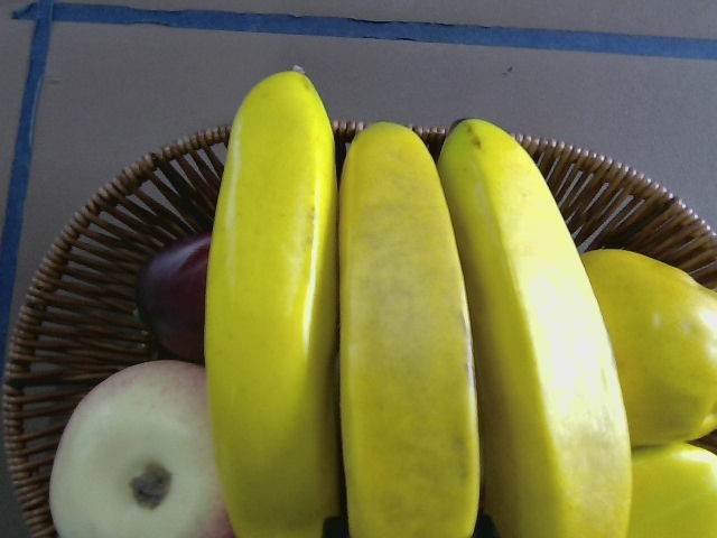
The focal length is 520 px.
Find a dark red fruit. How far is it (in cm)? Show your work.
Position in the image: (173, 277)
Endpoints: (168, 349), (174, 242)
Span in the image = sqrt((174 - 168)^2 + (349 - 242)^2) = 107 px
Actual span ≈ 4.3 cm
Depth = focal length * actual span / span in the image = 520 * 4.3 / 107 = 20.9 cm
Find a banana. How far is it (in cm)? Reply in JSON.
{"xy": [409, 414], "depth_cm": 11.5}
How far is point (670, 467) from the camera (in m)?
0.173
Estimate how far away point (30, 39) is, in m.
0.272
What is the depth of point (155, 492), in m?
0.171
